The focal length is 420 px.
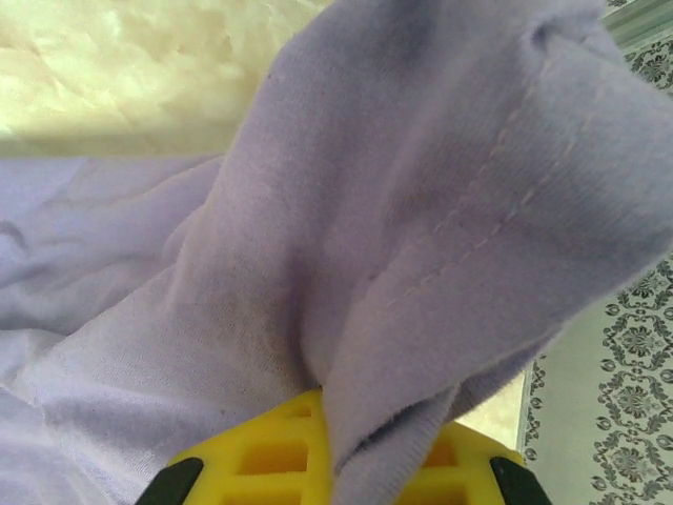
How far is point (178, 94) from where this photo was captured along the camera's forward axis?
0.955 feet

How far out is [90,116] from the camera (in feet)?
0.873

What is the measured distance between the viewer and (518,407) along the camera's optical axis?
43.0 centimetres

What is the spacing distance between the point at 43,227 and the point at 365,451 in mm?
251

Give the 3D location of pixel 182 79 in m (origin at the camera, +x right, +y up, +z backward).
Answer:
(-0.110, 0.127, -0.293)

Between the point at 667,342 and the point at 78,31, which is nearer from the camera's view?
the point at 78,31

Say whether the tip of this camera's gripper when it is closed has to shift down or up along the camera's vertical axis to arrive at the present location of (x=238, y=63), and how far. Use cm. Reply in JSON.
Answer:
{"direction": "up", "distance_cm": 18.2}

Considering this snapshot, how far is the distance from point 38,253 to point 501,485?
0.266 meters

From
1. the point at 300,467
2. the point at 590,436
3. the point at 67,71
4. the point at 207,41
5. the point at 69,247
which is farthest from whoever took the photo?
the point at 590,436

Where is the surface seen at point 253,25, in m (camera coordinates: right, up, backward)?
(-0.064, 0.179, -0.318)

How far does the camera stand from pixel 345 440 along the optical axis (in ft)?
0.224

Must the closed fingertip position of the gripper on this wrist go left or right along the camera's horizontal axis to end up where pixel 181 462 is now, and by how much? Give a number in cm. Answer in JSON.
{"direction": "left", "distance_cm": 2.4}

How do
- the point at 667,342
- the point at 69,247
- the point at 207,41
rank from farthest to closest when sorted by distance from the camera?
the point at 667,342 → the point at 207,41 → the point at 69,247

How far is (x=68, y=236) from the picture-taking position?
0.236m

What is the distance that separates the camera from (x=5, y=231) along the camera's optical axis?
0.234 meters

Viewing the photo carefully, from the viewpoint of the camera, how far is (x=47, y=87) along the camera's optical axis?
25.6cm

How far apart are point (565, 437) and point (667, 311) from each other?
0.556 ft

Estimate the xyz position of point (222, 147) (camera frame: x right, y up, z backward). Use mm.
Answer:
(-84, 81, -304)

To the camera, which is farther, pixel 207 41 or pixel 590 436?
pixel 590 436

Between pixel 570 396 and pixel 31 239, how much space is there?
515mm

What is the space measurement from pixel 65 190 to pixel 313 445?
246 millimetres

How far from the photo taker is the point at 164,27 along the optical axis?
289 mm

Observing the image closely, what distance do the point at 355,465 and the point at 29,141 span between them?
28.8cm

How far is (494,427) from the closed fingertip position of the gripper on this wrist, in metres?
0.383

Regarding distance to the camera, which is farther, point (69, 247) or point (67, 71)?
point (67, 71)

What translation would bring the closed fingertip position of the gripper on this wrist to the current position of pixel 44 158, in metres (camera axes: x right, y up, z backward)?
(-0.180, 0.096, -0.158)

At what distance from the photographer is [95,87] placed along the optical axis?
0.268 m
